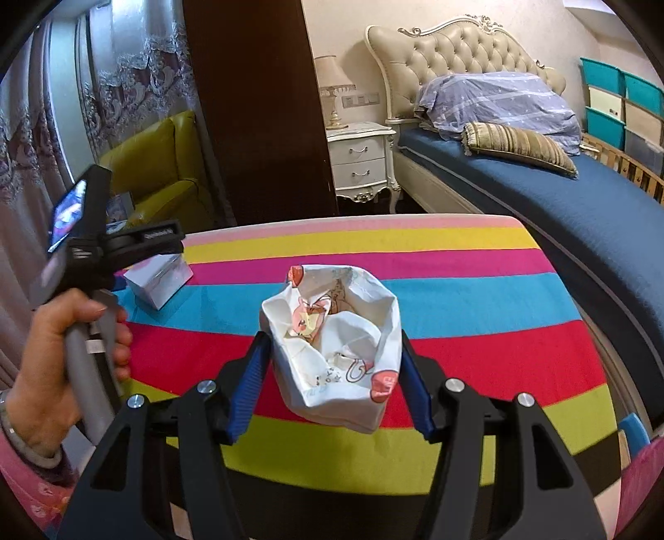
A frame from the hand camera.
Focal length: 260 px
Prompt: the depth at the surface at (x=496, y=373)? Answer in m.
Response: 0.144

Prompt: Which is nearest the camera out of the surface at (x=405, y=202) and the surface at (x=146, y=137)?
Response: surface at (x=146, y=137)

Prompt: Depth reading at the surface at (x=522, y=408)? Answer in m.
Response: 0.053

